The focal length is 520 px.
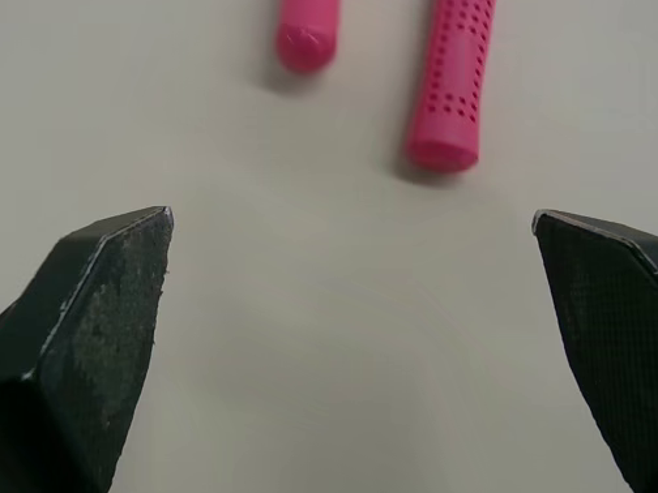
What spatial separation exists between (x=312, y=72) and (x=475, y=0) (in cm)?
5.9

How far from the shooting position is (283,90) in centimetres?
16.6

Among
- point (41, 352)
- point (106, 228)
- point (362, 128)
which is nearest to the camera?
point (41, 352)

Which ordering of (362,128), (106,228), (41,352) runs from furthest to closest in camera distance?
(362,128) → (106,228) → (41,352)

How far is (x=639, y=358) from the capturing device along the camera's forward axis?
6.7 centimetres

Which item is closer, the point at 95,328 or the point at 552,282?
the point at 95,328

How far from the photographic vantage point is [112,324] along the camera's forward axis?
69 millimetres

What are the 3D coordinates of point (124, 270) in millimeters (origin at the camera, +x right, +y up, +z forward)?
(-30, -3, 74)

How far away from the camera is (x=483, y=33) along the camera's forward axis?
0.167 m

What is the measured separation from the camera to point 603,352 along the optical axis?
2.94 inches

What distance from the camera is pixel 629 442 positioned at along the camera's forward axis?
0.069 meters

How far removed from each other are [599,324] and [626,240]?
1.3 cm

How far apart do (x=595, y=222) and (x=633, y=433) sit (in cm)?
3.5

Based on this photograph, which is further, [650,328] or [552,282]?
[552,282]

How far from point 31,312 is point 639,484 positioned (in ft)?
0.261

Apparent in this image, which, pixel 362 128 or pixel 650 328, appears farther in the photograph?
pixel 362 128

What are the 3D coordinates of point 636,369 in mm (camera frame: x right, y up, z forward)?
(41, -16, 67)

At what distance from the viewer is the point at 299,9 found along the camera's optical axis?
0.161 metres

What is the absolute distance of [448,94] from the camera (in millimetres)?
155

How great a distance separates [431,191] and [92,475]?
11.8cm

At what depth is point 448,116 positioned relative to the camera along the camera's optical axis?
152mm

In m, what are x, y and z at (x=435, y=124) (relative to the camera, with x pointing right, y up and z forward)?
(0.031, 0.036, 0.151)

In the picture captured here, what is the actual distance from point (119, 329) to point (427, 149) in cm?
10.8
